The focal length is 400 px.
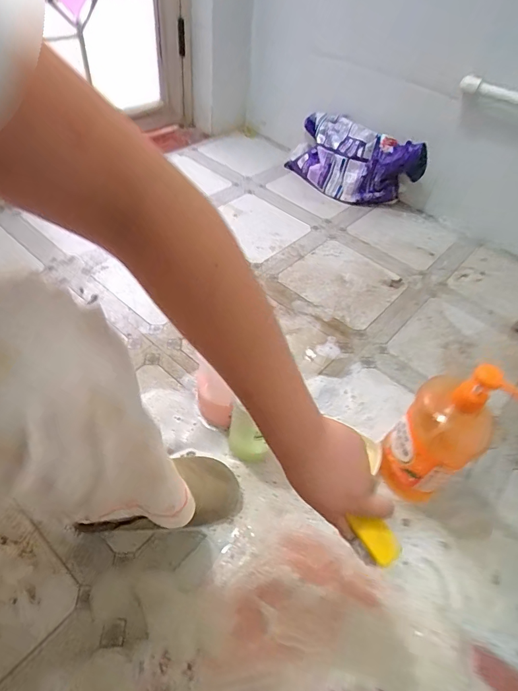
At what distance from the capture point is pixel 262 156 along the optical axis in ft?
4.353

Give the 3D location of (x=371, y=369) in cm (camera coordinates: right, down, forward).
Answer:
(22.1, 4.8, 77.9)

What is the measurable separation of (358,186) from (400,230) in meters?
0.179

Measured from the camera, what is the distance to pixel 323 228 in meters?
1.075

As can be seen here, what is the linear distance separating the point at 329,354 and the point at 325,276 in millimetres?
239

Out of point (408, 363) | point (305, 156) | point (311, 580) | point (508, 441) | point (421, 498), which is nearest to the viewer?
point (311, 580)

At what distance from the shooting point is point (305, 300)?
898mm

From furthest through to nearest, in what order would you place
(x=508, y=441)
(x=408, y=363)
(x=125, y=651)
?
(x=408, y=363) → (x=508, y=441) → (x=125, y=651)

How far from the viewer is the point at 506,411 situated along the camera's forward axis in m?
0.723

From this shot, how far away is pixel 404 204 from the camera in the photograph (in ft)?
3.891

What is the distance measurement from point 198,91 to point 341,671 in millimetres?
1458

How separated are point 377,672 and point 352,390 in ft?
1.328

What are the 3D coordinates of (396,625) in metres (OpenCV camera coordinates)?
(0.175, 0.355, 0.502)

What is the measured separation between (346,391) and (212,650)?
1.441ft

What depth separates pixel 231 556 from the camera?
1.757 ft

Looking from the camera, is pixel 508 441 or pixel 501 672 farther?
pixel 508 441

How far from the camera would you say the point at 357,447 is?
1.118 ft

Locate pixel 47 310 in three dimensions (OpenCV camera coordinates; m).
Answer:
(-0.119, -0.020, 0.222)

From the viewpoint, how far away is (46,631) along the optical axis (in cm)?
46.8

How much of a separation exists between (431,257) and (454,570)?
28.76 inches

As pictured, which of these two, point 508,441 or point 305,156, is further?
point 305,156

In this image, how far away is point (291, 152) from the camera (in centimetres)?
127.5

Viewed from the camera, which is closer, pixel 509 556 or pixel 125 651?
pixel 125 651
